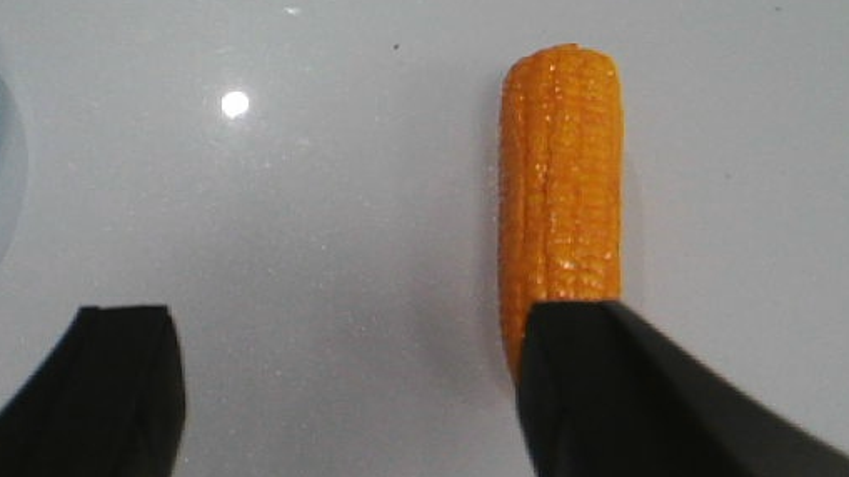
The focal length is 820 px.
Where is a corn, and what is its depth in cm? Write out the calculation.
Location: (562, 190)
Opposite edges: (500, 209), (623, 211)
Apparent size = √((623 - 500)² + (211 - 209)²) = 123 px
Real size ≈ 4.1 cm
Depth = focal length × real size / apparent size = 820 × 4.1 / 123 = 27.3 cm
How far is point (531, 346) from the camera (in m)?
0.107
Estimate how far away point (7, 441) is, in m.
0.085
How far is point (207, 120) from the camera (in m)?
0.353
